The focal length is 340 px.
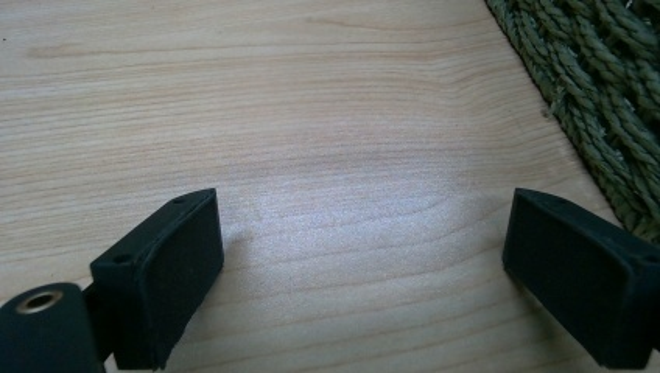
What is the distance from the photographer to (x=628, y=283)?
0.065m

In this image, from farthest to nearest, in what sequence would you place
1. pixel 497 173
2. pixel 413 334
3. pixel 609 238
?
pixel 497 173 > pixel 413 334 > pixel 609 238

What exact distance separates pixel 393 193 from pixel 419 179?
0.57 inches

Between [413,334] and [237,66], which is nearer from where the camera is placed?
[413,334]

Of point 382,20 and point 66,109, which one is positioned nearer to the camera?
point 66,109

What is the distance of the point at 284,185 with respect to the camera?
140mm

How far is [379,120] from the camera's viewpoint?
0.160 meters

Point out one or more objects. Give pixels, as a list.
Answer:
- basket wall [590, 100]

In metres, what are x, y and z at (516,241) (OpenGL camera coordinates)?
(0.054, -0.016, -0.097)

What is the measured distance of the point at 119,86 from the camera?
15.4cm

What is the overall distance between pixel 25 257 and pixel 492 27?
0.803ft

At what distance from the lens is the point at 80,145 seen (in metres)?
0.140

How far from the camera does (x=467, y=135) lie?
16.0 cm

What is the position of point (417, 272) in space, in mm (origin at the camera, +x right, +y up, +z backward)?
(34, -33, -127)

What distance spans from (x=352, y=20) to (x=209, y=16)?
80mm

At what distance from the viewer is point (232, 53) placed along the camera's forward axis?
173 millimetres

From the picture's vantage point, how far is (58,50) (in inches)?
6.27

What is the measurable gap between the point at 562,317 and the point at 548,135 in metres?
0.110
